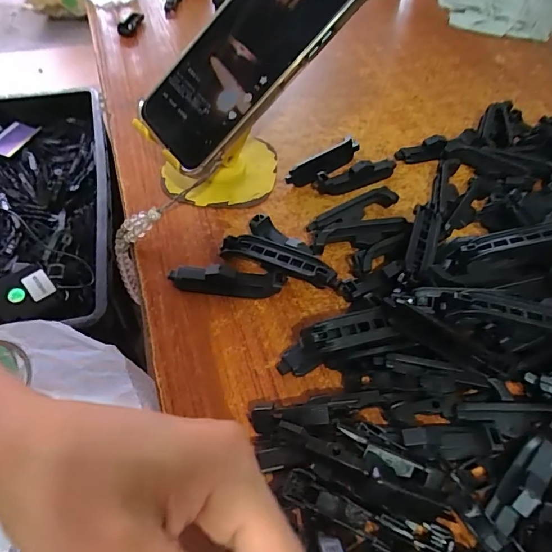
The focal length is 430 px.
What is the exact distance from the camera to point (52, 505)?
11.7 centimetres

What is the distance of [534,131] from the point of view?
1.241 ft

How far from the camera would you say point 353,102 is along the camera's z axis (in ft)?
1.415

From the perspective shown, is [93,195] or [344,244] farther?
[93,195]

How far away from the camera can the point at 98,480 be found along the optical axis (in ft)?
0.384

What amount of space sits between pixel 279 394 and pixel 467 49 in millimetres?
491

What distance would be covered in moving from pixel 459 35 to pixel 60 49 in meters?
1.494

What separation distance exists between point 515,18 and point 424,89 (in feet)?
0.715

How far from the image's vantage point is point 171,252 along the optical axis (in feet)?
0.997

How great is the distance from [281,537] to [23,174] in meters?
0.898

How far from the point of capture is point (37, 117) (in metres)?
0.908

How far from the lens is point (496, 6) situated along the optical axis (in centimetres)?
55.6

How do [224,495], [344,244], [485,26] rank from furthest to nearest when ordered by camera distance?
[485,26]
[344,244]
[224,495]

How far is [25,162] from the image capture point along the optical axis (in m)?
0.844

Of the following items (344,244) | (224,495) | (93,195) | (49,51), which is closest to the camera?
(224,495)

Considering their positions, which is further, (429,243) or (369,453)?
(429,243)

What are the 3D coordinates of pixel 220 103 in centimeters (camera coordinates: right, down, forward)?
(-3.6, -11.3, 28.3)

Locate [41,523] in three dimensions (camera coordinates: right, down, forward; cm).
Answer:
(-6.3, 6.6, 11.6)

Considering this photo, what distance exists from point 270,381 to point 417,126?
294mm

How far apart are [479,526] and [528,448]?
0.155 feet

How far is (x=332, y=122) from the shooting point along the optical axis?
0.407 metres

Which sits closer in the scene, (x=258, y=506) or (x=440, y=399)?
(x=258, y=506)

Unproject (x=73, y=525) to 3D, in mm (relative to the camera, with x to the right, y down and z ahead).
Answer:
(-53, 65, 113)
